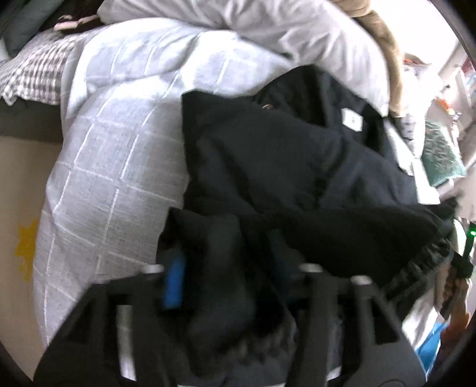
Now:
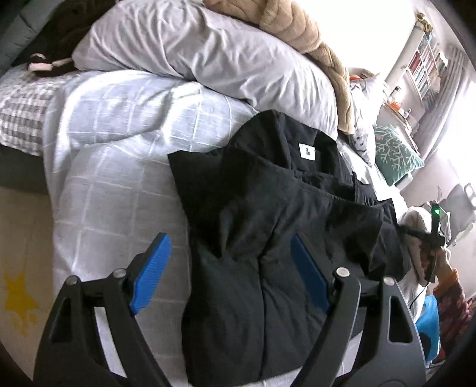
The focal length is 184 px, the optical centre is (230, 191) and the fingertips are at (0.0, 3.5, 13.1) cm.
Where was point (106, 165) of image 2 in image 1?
[113, 104]
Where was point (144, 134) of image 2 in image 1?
[161, 75]
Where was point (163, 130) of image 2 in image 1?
[182, 70]
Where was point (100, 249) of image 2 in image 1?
[84, 192]
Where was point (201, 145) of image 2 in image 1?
[227, 91]
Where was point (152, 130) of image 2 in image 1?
[171, 71]
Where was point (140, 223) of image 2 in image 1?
[134, 166]
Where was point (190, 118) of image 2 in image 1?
[218, 61]
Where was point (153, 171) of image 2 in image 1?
[163, 112]
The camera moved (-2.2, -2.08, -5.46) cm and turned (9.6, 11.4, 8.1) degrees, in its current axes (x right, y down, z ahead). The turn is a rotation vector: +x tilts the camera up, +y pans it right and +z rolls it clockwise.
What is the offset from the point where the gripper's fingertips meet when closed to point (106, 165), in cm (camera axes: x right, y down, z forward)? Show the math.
Same point in image 1: (113, 104)
Lens distortion: too large to triangulate
Estimated depth ~ 21.9 cm
Right of the camera ~ -17.8 cm
Down from the camera ~ -3.7 cm
Offset = (right, down, depth) - fingertips = (-17.8, -3.7, 21.9) - (0.0, 3.5, 13.1) = (-17.8, -7.2, 8.8) cm
Would the fingertips close on that exact spot? no
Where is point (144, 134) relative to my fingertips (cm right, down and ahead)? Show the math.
Same point in image 1: (161, 75)
Lens distortion: too large to triangulate
Estimated depth ~ 27.1 cm
Right of the camera ~ -14.4 cm
Down from the camera ~ -9.4 cm
Offset = (right, down, depth) - fingertips = (-14.4, -9.4, 27.1) - (0.0, 3.5, 13.1) = (-14.4, -12.9, 14.0) cm
Would the fingertips close on that exact spot? no
